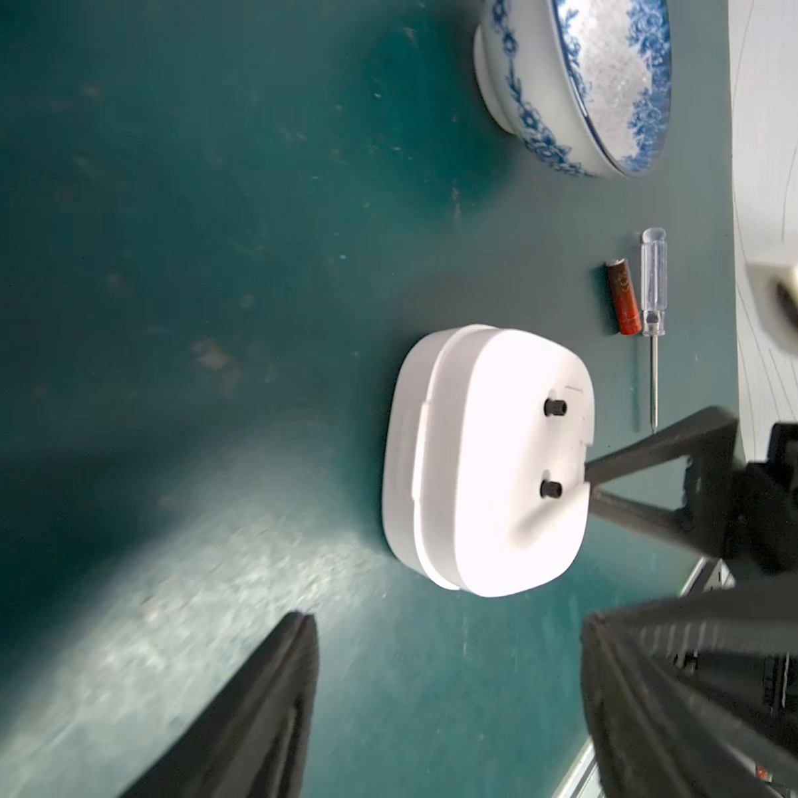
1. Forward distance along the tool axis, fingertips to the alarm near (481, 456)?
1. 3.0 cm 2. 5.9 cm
2
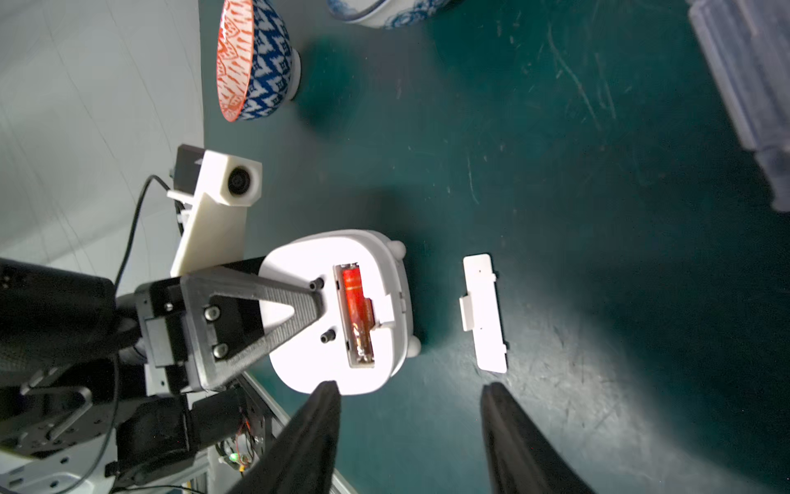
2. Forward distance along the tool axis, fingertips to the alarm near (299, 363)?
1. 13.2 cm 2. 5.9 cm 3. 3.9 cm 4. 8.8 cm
2
